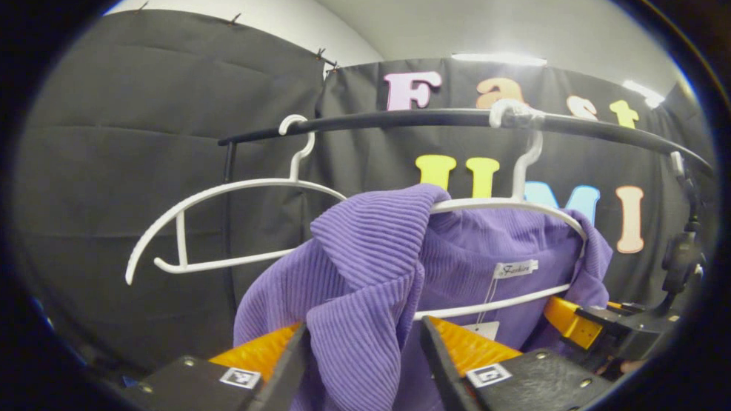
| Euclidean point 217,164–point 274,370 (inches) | 35 |
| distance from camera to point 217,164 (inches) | 29 |
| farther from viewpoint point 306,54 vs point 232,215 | point 306,54 |
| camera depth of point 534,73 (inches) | 29 |
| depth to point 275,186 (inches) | 37 |
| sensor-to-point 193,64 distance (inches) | 23 |
